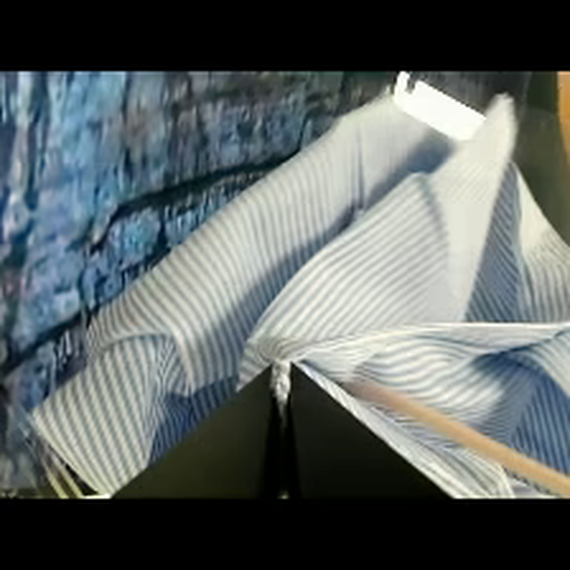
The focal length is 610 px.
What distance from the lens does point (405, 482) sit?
4.21 inches

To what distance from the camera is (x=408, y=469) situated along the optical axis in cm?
11.1
